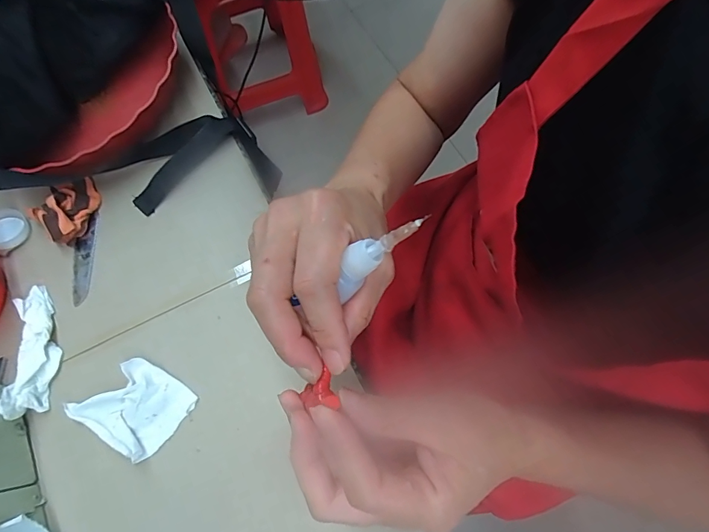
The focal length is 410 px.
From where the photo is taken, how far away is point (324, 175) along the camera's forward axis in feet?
4.900

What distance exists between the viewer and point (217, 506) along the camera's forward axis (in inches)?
11.58

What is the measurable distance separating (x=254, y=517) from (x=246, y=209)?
263mm

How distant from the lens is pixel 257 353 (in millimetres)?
342

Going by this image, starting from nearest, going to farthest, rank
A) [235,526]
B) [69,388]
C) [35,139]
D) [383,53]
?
[235,526], [69,388], [35,139], [383,53]

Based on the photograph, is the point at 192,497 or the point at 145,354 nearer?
the point at 192,497

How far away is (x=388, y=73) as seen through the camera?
1.397 metres

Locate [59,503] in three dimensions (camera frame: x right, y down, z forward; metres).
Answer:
(-0.231, 0.186, 0.289)

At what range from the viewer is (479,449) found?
7.88 inches

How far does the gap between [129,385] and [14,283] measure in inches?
6.45

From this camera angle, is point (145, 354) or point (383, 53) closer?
point (145, 354)

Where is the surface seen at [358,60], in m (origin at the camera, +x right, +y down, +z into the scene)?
(0.004, -0.630, 1.300)

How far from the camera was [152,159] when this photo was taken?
0.399 metres

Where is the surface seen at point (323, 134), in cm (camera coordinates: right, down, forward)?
(-11.3, -44.3, 141.0)

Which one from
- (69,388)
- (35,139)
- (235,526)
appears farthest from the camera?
(35,139)

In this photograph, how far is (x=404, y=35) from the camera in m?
1.340

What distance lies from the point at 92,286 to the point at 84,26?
0.834 ft

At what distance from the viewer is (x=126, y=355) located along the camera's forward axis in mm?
334

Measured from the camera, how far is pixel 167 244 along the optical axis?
0.372 m

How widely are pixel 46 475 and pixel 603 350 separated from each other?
400mm

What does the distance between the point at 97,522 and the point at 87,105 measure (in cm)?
40.9

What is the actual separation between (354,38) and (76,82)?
1.000 m

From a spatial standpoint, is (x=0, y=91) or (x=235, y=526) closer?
(x=235, y=526)
